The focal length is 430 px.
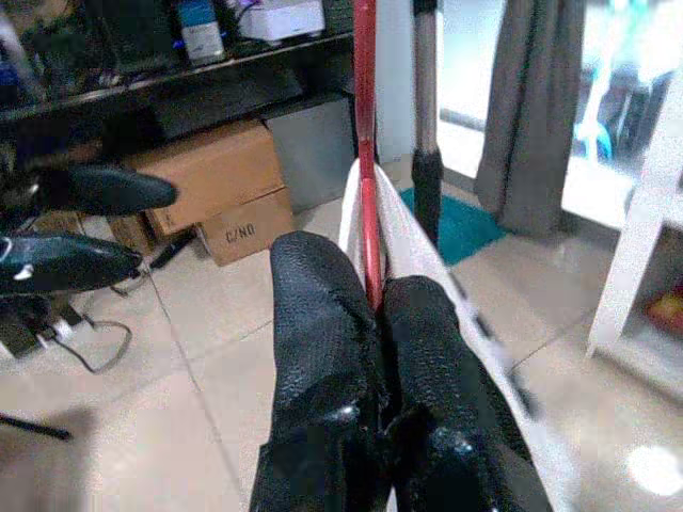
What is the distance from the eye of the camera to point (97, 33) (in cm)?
104.7

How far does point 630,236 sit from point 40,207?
36.51 inches

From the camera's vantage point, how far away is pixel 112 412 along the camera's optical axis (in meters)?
1.134

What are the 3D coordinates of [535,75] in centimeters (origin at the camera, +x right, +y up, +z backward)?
(49.1, 43.5, -105.6)

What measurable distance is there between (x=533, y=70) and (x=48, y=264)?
45.99 inches

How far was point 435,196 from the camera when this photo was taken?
44.3cm

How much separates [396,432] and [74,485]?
47.91 inches

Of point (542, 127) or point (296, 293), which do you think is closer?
point (296, 293)

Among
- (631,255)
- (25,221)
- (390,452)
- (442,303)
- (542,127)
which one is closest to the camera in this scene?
(390,452)

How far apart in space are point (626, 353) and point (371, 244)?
1.043m

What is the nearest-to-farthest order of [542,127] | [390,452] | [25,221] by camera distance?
[390,452] < [25,221] < [542,127]

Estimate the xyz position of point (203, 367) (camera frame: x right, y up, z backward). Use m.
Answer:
(-0.374, -0.326, -1.201)

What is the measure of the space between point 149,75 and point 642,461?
1.434 m

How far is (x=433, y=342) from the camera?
6.8 centimetres

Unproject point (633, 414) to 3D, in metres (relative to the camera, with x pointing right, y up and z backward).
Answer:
(0.618, -0.341, -0.887)

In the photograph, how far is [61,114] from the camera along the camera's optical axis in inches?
41.95

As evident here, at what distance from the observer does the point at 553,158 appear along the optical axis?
1113 mm

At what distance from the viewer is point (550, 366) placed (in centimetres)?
99.5

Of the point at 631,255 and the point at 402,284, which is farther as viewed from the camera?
the point at 631,255

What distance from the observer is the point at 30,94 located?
1119 mm

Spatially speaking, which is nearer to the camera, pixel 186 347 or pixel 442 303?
pixel 442 303

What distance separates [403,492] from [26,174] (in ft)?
0.802

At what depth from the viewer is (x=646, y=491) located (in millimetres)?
785
